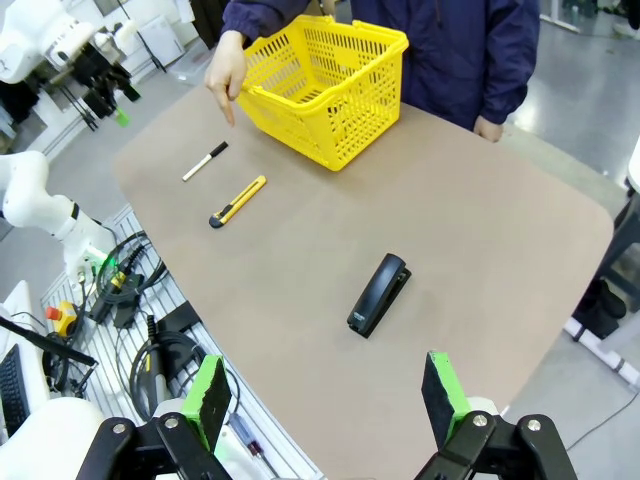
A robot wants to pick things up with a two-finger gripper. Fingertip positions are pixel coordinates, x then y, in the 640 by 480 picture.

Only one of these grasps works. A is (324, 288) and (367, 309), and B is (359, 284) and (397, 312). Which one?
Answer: B

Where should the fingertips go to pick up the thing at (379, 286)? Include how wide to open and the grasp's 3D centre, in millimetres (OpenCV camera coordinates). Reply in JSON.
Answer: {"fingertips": [[366, 280], [395, 309]], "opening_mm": 64, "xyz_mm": [85, 65, 504]}

